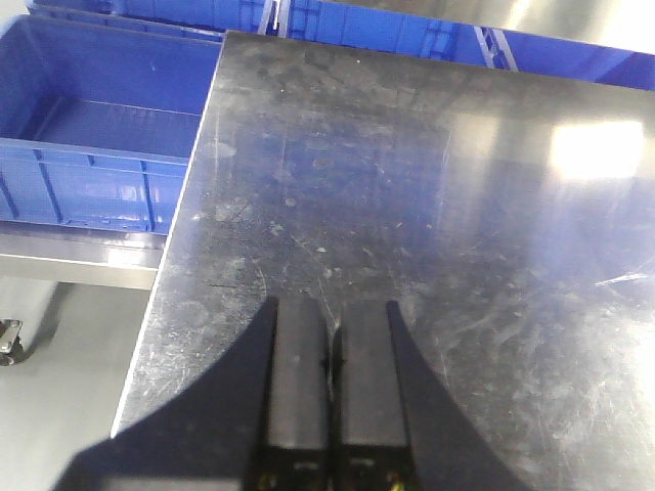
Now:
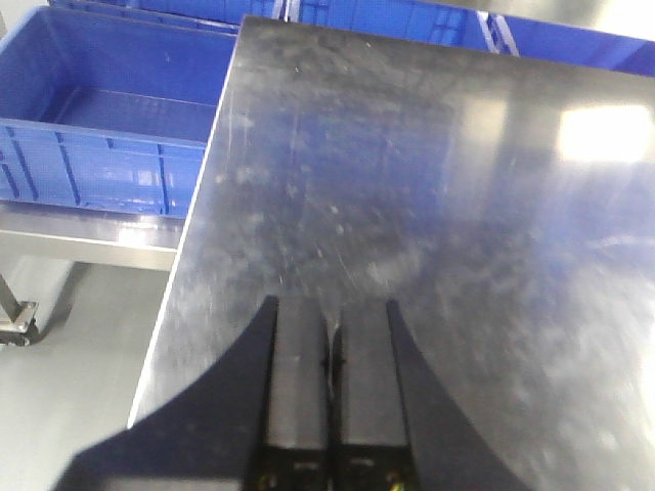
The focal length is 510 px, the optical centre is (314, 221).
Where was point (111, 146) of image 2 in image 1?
[92, 163]
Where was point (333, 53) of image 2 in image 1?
[320, 71]
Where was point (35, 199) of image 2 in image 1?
[15, 218]
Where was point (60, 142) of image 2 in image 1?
[40, 160]
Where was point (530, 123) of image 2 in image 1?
[529, 145]
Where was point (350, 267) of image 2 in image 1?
[339, 316]
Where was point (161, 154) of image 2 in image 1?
[144, 171]
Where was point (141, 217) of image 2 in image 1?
[126, 234]
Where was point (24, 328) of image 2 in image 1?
[7, 349]
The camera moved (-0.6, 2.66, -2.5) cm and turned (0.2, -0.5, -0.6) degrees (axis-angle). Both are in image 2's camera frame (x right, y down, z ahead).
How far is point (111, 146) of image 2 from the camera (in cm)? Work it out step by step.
Match in image 1: (92, 163)
Lens distortion: small
Without the rotation = (92, 163) rotated by (-0.2, 0.5, 0.6) degrees = (98, 163)
Parallax in y = 163 − 146 = 17 px
Pixels from centre = 163 − 221 = -58 px
Depth = (focal length × move down − pixels from centre × move ahead) ÷ parallax = (510 × 2.66 − (-58) × (-2.5)) ÷ 17 = (1356.6 − 145) ÷ 17 = 1211.6 ÷ 17 = 71.3 cm
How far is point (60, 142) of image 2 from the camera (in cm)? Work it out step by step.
Match in image 1: (40, 160)
Lens distortion: small
Without the rotation = (40, 160) rotated by (-0.2, 0.5, 0.6) degrees = (46, 159)
Parallax in y = 159 − 142 = 17 px
Pixels from centre = 159 − 221 = -62 px
Depth = (focal length × move down − pixels from centre × move ahead) ÷ parallax = (510 × 2.66 − (-62) × (-2.5)) ÷ 17 = (1356.6 − 155) ÷ 17 = 1201.6 ÷ 17 = 70.7 cm
